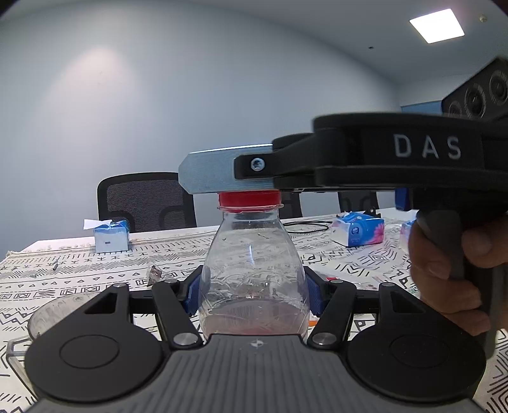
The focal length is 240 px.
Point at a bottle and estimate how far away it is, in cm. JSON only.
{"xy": [253, 284], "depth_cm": 10.6}
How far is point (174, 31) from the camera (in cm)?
141.1
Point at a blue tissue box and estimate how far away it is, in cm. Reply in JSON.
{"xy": [111, 238], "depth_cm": 55.3}
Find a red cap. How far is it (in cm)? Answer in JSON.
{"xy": [246, 199], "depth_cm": 11.1}
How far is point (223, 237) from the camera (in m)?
0.117
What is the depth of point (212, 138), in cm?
167.8
